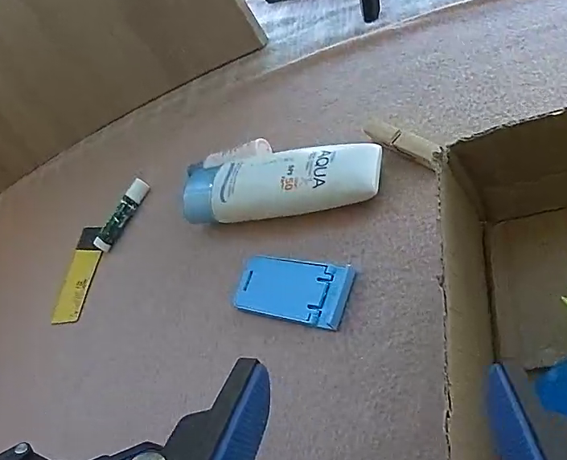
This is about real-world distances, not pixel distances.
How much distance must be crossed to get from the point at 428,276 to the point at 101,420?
0.26 meters

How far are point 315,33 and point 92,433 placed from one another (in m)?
0.38

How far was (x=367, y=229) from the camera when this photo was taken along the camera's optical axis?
0.28 meters

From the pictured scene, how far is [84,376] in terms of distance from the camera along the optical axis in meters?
0.37

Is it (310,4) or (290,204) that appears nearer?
(290,204)

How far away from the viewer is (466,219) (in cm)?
20.9

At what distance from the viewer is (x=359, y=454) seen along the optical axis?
0.22 metres

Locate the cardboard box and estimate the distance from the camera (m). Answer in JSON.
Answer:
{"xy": [464, 343], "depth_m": 0.170}

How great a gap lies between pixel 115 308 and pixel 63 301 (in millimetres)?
93

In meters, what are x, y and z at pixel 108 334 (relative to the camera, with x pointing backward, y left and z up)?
(-0.377, 0.144, -0.082)

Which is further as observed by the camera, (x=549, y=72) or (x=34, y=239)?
(x=34, y=239)

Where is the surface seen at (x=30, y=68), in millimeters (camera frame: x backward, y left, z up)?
(-526, 316, 192)

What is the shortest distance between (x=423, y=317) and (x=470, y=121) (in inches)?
4.95

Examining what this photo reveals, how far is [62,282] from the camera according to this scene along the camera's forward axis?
460 millimetres

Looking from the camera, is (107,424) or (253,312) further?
(107,424)

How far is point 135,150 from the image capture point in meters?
0.50

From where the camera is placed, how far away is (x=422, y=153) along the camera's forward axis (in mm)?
273

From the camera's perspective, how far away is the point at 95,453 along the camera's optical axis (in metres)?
0.33
